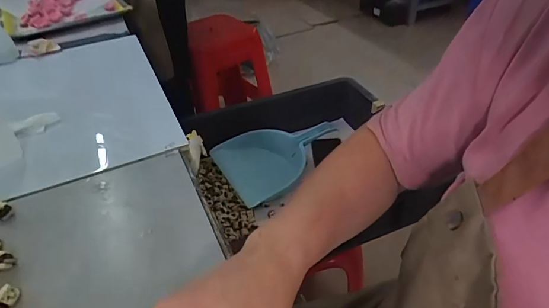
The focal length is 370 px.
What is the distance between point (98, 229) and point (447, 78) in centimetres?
33.8

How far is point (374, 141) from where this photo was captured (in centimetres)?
34.9

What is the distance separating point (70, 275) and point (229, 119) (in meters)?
0.55

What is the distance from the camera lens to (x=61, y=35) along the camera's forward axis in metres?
0.71

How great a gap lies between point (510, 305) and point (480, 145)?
103 mm

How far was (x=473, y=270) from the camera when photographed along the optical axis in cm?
21.4

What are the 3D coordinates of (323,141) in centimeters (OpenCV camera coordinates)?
(11.5, -2.9, 87.9)

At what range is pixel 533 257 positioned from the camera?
0.645 feet

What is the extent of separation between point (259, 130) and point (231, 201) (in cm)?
18.5

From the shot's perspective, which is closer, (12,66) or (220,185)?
(12,66)

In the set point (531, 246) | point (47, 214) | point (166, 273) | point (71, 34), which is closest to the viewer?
point (531, 246)

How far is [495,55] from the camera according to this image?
0.808ft

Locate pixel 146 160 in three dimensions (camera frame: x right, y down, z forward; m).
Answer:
(-0.141, 0.007, 0.410)

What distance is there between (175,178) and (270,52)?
176.0cm

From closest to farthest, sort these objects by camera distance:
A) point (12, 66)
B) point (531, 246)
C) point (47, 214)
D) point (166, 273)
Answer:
point (531, 246)
point (166, 273)
point (47, 214)
point (12, 66)

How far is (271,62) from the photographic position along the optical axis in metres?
2.19

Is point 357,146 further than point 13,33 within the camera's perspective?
No

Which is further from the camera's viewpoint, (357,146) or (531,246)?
(357,146)

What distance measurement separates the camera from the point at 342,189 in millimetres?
306

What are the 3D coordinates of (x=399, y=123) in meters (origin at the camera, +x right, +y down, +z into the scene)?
(0.114, -0.028, 0.340)

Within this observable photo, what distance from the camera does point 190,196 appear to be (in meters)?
0.38

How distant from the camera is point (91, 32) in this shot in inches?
27.42

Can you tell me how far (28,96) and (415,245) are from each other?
718 millimetres
